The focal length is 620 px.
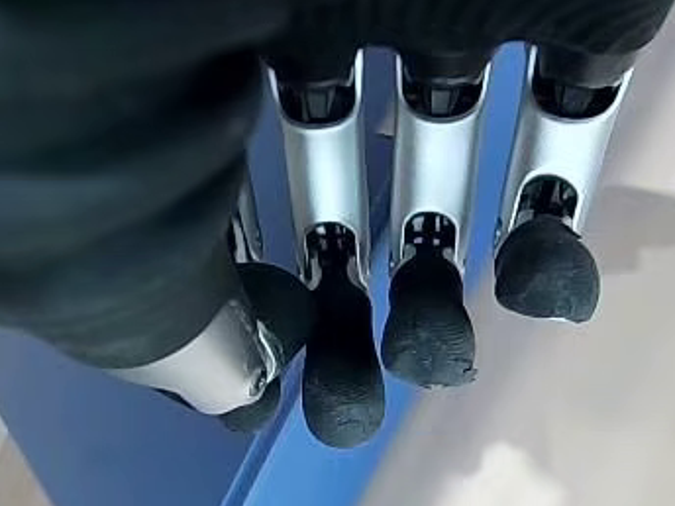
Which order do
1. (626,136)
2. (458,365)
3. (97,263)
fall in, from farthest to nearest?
(626,136), (458,365), (97,263)

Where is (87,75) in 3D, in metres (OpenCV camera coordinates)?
(-0.018, -0.013, 0.047)

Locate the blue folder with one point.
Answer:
(193,493)

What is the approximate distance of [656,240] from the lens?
6.84 inches

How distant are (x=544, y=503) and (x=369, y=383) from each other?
0.271ft

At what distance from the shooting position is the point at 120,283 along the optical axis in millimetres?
60

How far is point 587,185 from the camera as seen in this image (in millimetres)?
121

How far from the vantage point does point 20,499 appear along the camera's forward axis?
0.302 meters

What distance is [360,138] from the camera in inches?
4.96

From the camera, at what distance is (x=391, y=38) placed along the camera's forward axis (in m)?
0.082

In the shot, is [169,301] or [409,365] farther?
[409,365]

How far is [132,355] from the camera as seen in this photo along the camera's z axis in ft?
0.240

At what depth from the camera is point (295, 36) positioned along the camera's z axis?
0.273 feet

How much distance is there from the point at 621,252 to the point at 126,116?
0.159 m

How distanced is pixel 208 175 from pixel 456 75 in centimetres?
5.8

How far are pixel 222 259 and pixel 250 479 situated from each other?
103mm

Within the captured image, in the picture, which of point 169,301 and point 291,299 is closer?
point 169,301

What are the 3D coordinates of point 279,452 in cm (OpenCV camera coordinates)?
(-1.6, 5.5, 16.4)
